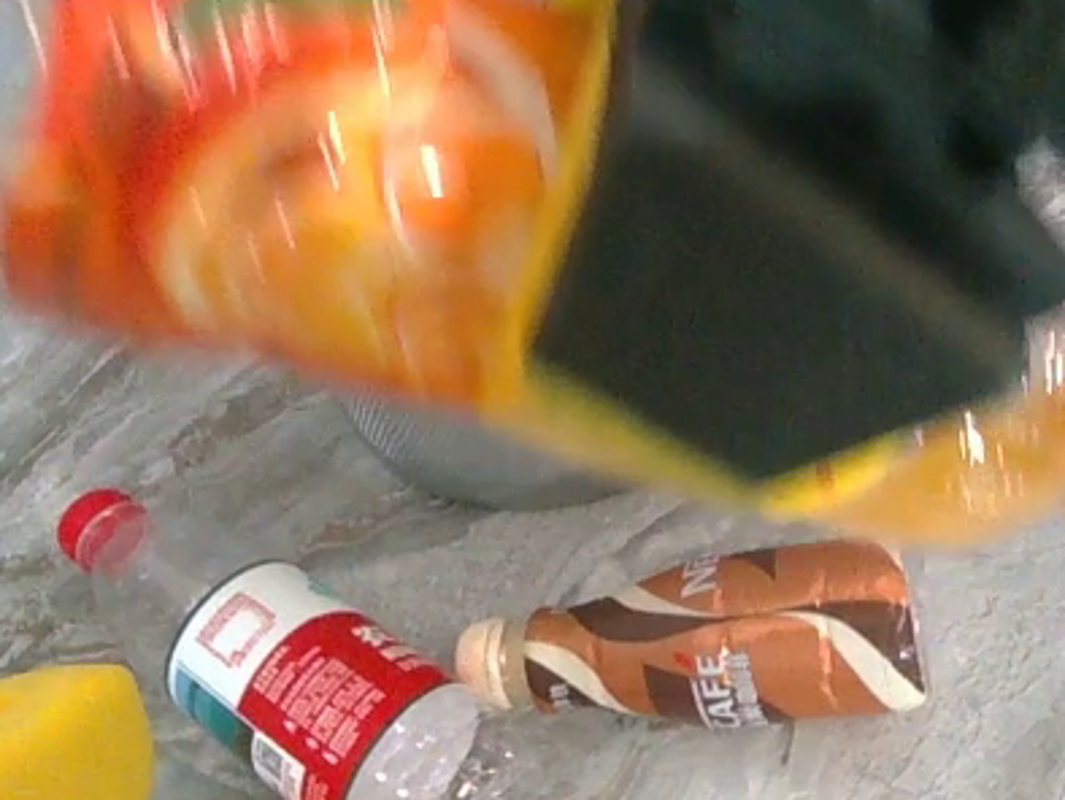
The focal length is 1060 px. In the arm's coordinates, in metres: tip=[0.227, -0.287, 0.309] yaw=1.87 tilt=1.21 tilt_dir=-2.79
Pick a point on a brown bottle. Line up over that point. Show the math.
Brown bottle: pixel (771, 636)
Going straight down, the gripper lands: below the picture
Error right in the picture ≈ 0.002 m
Error up in the picture ≈ 0.125 m
Picture right, in the arm's axes = (cos(yaw), sin(yaw)) = (cos(1.87), sin(1.87)) = (-0.295, 0.956)
Picture up, in the arm's axes = (-sin(yaw), cos(yaw)) = (-0.956, -0.295)
Move = error right × picture right + error up × picture up = 0.002 × (-0.295, 0.956) + 0.125 × (-0.956, -0.295) = (-0.120, -0.035) m
Goal = tip + move = (0.227, -0.287) + (-0.120, -0.035) = (0.107, -0.322) m
Distance to move = √((-0.120)² + (-0.035)²) = 0.125 m
Lined up before moving (within 0.02 m)? 0.125 ≥ 0.02, so no
